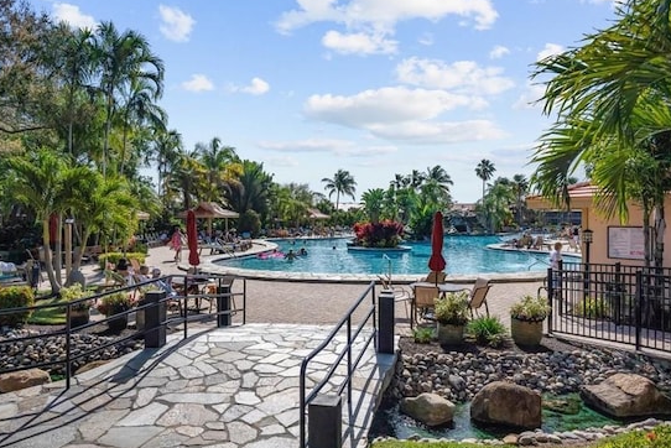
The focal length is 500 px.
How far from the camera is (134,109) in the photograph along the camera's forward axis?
23433 mm

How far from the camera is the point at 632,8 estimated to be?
384 centimetres

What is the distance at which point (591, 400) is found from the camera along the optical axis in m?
6.71

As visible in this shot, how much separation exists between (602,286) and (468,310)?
3127 millimetres

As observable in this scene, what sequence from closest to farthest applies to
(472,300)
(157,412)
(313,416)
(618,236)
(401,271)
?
(313,416) < (157,412) < (472,300) < (618,236) < (401,271)

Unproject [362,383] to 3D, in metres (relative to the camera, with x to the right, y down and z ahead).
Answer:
(0.30, 1.82, 5.69)

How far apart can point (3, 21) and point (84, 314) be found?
8.72m

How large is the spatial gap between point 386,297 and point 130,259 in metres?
13.9

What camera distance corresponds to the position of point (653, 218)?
1118 centimetres

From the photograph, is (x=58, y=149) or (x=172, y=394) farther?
(x=58, y=149)

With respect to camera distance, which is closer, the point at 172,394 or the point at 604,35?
the point at 604,35

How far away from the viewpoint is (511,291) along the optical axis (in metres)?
14.2

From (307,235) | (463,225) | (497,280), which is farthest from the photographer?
(463,225)

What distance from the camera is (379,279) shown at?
42.2 feet

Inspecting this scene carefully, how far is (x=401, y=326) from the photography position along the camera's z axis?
31.7 feet

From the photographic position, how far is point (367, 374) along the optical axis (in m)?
6.00

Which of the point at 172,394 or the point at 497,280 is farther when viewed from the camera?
the point at 497,280

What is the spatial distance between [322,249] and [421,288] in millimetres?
27086

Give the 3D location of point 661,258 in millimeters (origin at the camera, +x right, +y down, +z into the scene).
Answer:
(6048, 634, 9474)

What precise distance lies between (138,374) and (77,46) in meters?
17.7

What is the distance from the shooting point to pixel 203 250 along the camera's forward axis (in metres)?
29.9

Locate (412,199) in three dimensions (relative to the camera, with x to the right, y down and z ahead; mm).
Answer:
(7443, -2321, 48458)

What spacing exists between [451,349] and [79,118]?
16.5 meters
